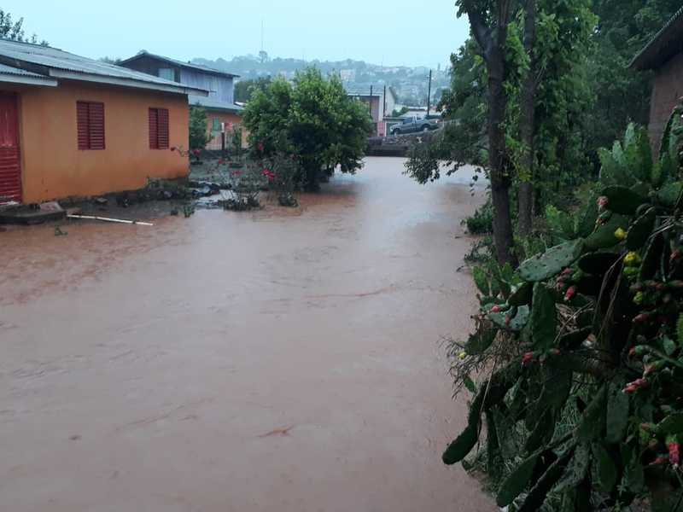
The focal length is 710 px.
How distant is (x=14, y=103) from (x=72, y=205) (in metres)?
2.45

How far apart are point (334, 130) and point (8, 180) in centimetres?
928

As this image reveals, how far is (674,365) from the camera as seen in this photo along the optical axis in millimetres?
2312

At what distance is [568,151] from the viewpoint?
38.3ft

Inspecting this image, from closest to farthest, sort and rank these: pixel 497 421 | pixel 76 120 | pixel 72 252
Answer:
pixel 497 421, pixel 72 252, pixel 76 120

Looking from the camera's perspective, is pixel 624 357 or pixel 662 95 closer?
pixel 624 357

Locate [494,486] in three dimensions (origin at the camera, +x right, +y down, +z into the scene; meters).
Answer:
(0.90, 1.35, 4.16)

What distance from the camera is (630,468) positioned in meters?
2.53

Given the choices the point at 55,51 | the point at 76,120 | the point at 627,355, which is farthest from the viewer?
the point at 55,51

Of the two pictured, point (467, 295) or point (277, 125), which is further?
point (277, 125)

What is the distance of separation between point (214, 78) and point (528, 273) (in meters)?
40.7

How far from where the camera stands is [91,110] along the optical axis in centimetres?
1557

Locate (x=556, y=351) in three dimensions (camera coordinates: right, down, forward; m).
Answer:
(0.81, 0.36, 2.66)

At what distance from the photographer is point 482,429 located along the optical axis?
4980 millimetres

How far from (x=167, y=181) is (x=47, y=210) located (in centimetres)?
506

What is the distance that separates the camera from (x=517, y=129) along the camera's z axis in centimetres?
870

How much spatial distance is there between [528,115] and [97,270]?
6.24 meters

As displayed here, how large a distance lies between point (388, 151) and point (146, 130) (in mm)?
21224

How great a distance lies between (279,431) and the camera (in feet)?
17.0

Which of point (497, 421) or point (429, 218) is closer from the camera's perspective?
point (497, 421)

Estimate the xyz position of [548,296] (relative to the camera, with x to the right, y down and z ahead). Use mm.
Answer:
(764, 150, 2617)

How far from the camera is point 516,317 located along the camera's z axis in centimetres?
295

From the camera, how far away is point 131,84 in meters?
16.2
